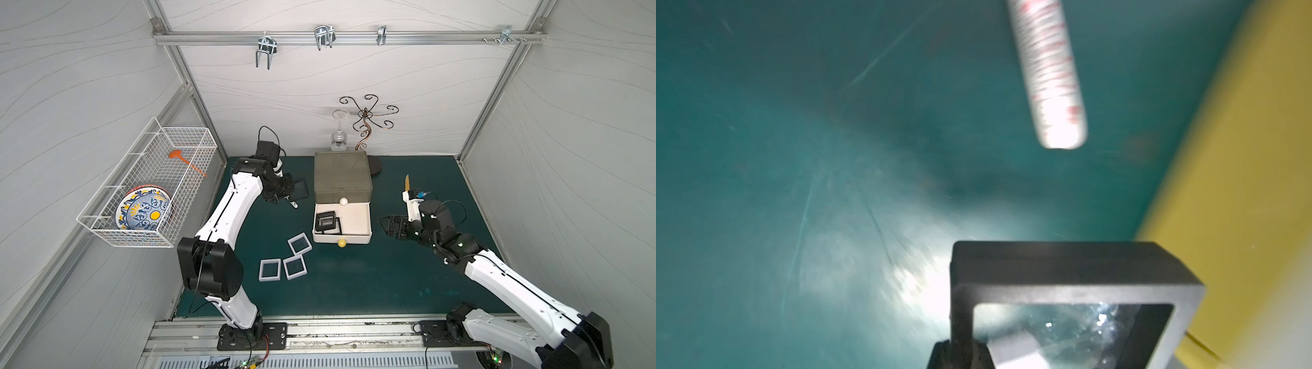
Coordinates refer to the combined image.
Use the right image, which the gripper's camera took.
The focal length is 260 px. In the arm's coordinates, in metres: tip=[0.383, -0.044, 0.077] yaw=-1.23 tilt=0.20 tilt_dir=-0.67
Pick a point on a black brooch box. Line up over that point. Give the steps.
Black brooch box: at (1070, 293)
Spot straight below the gripper: (963, 360)
Error right in the picture ≈ 0.028 m
Error up in the picture ≈ 0.036 m
Picture right, in the arm's axes = (cos(yaw), sin(yaw)) = (cos(-1.23), sin(-1.23)) = (0.334, -0.942)
Picture up, in the arm's axes = (-sin(yaw), cos(yaw)) = (0.942, 0.334)
Move = error right · picture right + error up · picture up = 0.028 · (0.334, -0.942) + 0.036 · (0.942, 0.334) = (0.043, -0.014) m
Target = tip + move = (0.383, -0.044) + (0.043, -0.014) = (0.426, -0.058) m
Distance to move = √(0.043² + (-0.014)²) = 0.045 m
Lined up already (within 0.02 m)? 0.045 ≥ 0.02, so no
